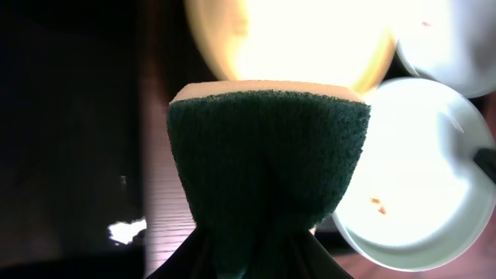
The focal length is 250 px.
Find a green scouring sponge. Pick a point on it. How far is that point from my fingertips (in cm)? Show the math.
Where the fingertips would meet: pixel (247, 229), depth ≈ 9.5 cm
Green scouring sponge: pixel (267, 136), depth ≈ 7.2 cm
Forward = object depth − fingertip depth = 7.2 − 9.5 = -2.3 cm
Right of the fingertips ≈ 0.6 cm
Down from the fingertips ≈ -3.5 cm
Distance = √(forward² + right² + down²) = √((-2.3)² + 0.6² + (-3.5)²) = 4.2 cm
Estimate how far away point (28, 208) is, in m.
0.17
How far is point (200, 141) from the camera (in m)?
0.07
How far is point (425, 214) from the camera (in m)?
0.28
